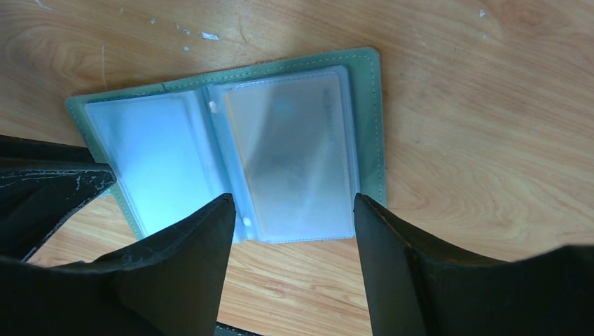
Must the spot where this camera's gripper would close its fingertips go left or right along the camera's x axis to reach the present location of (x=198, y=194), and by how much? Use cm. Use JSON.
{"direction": "left", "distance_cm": 5.5}

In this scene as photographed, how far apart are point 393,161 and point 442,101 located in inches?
1.45

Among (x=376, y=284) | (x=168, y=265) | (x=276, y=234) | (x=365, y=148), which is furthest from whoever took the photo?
(x=276, y=234)

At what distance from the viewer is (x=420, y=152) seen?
5.99 inches

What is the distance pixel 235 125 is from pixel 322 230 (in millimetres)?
80

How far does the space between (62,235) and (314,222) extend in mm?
182

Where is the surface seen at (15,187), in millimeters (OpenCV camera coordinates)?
(-116, 9, 124)

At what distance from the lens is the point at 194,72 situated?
0.145 m

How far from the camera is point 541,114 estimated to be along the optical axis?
13.7 centimetres

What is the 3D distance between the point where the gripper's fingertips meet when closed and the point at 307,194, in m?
0.020

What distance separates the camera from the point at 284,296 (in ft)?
0.715

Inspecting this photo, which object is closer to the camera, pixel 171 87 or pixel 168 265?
pixel 168 265

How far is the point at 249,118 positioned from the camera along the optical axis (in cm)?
14.9

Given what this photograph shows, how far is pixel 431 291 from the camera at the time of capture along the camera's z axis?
2.54 inches

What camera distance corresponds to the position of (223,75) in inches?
5.64

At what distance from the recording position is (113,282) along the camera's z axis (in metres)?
0.052

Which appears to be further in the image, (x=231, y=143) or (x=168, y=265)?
(x=231, y=143)

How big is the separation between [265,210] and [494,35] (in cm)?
13.8

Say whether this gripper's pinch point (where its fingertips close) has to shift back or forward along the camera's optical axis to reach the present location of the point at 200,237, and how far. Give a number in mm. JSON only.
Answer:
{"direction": "back", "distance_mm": 51}

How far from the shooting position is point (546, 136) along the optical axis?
141 mm

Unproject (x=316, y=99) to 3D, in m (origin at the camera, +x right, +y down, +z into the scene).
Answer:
(0.010, -0.032, 0.141)

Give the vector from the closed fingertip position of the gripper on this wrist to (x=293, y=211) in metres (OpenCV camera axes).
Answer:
(0.000, 0.008, 0.025)

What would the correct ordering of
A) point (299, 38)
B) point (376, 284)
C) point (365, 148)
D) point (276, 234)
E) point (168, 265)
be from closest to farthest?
point (168, 265) → point (376, 284) → point (299, 38) → point (365, 148) → point (276, 234)

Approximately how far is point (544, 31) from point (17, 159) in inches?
8.80

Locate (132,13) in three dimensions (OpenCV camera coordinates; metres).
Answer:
(-0.073, -0.069, 0.135)

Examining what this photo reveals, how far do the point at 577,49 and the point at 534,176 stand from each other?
0.061 m

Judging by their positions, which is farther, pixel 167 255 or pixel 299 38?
pixel 299 38
